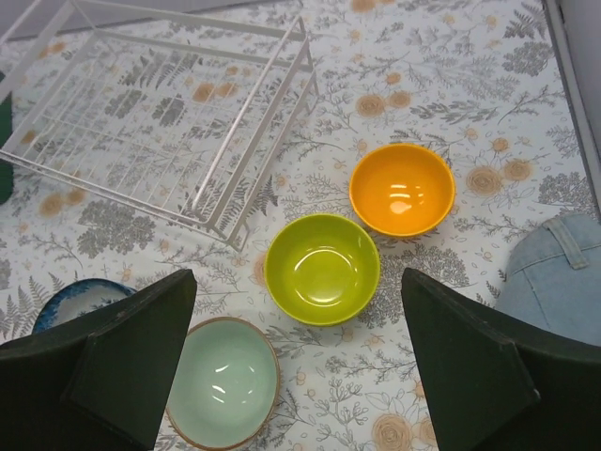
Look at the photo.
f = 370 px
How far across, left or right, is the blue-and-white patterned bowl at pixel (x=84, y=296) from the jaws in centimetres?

left by 23.5 centimeters

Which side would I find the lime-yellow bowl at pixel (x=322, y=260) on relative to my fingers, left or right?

right

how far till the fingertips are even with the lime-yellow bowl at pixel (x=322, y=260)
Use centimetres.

15.5 centimeters

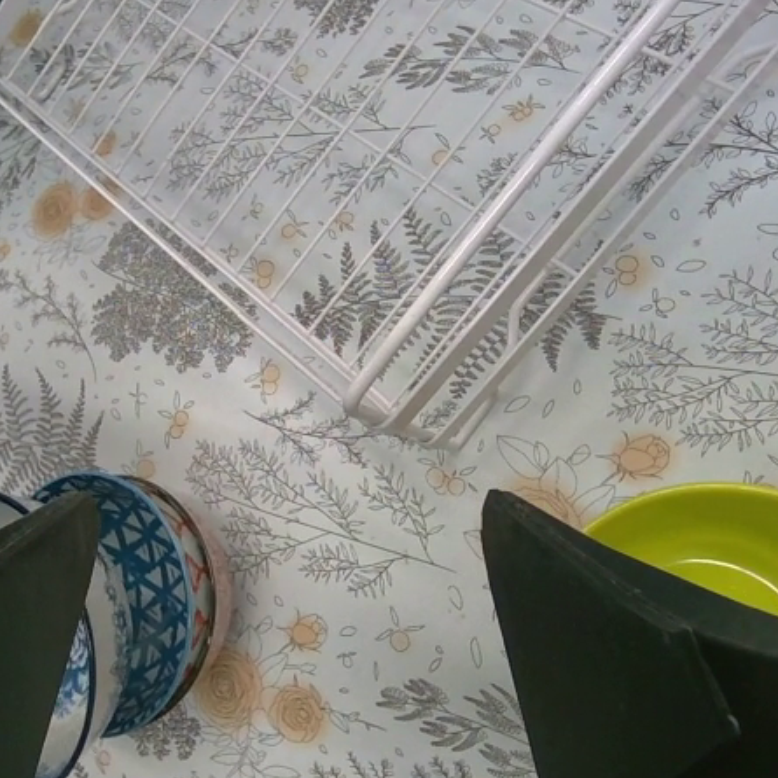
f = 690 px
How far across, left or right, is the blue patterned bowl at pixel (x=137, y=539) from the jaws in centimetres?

left by 6.3 centimeters

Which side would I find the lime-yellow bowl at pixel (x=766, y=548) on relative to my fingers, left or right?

right

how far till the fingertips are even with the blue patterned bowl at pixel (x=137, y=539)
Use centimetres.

6.2 centimeters

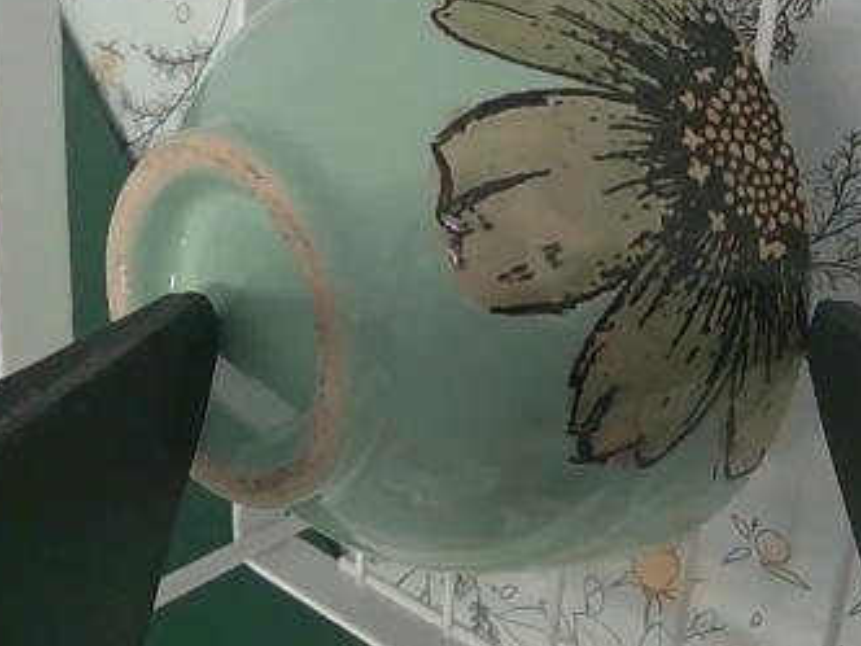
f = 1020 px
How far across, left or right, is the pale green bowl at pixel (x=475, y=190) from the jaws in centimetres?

left by 0.4 centimeters

